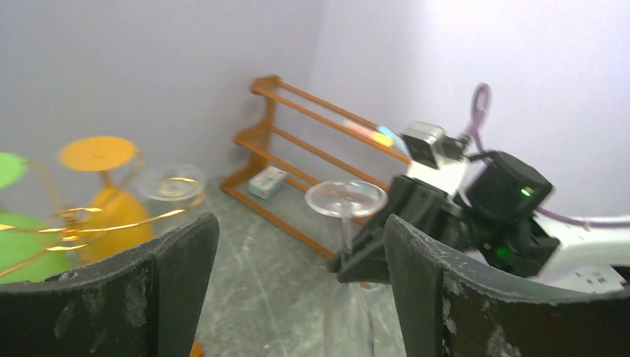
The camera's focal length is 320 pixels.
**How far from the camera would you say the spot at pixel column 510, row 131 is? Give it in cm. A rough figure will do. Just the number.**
69

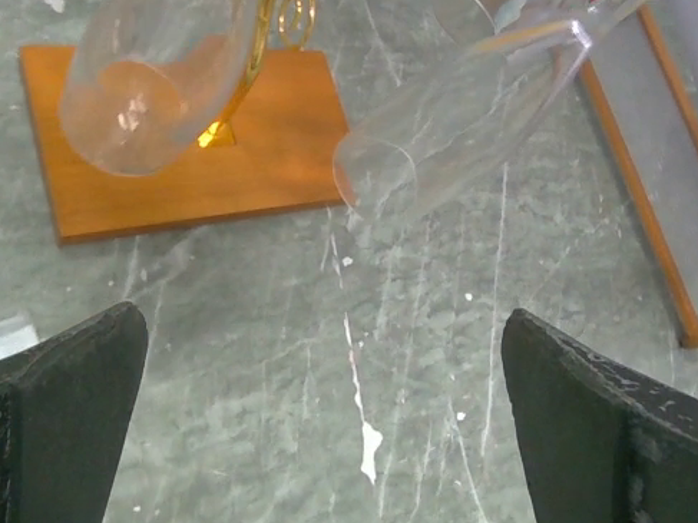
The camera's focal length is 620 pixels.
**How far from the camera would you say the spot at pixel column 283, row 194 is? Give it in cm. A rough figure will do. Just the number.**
41

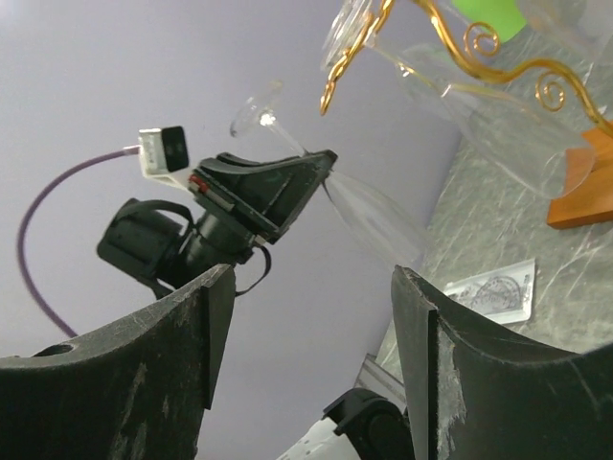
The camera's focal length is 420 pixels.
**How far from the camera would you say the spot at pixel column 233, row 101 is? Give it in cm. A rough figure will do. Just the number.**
75

